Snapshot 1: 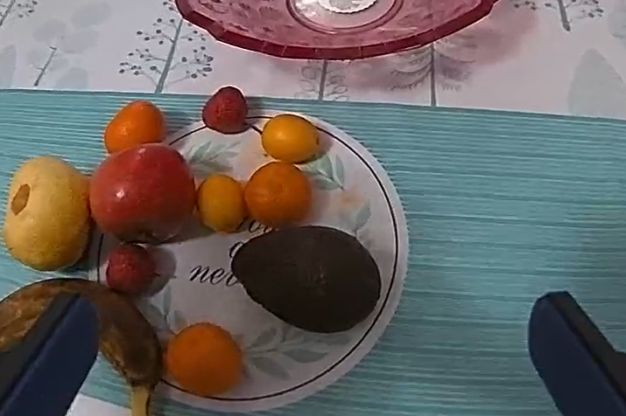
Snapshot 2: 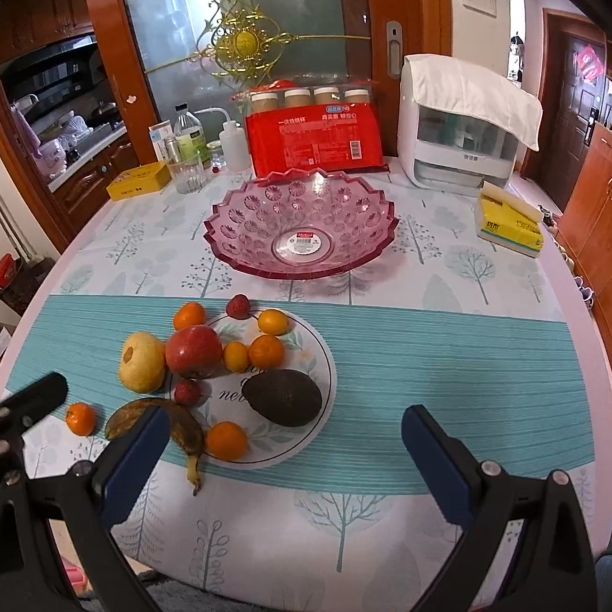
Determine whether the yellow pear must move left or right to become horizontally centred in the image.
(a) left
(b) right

(b)

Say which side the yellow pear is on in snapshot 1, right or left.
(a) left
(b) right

(a)

